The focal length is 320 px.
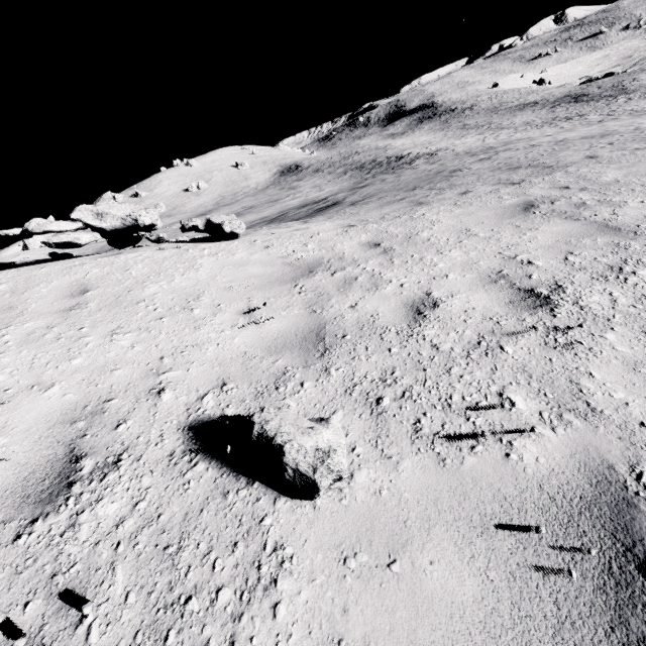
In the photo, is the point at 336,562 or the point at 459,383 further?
the point at 459,383

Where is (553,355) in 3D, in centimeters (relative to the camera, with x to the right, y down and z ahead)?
(174, 25, 244)

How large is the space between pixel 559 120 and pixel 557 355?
201 feet

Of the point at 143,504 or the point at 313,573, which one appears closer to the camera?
the point at 313,573

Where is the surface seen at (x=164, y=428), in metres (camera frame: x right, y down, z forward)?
(-1.25, 0.83, 2.54)

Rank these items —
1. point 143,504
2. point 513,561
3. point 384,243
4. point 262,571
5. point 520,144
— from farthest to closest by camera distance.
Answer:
point 520,144
point 384,243
point 143,504
point 262,571
point 513,561

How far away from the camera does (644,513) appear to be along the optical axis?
1.48 m

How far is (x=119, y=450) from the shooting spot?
2.38m

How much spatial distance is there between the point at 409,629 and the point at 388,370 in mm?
1612

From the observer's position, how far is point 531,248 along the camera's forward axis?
4.12 meters

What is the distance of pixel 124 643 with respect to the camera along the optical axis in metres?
1.46

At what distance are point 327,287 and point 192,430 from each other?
250 cm

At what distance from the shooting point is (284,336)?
11.4 ft

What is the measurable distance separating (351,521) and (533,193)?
23.4 ft

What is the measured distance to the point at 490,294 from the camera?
3.36 metres

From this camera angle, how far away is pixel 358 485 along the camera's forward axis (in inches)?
73.9

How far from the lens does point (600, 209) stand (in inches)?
194

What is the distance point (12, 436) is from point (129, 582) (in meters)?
1.66

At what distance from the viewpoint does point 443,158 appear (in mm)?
32062

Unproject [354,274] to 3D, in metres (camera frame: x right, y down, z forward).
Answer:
(0.45, -0.69, 4.54)

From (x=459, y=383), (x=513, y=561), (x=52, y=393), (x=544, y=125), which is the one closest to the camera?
(x=513, y=561)

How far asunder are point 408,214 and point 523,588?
6.46m

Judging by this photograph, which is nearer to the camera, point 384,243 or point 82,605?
point 82,605
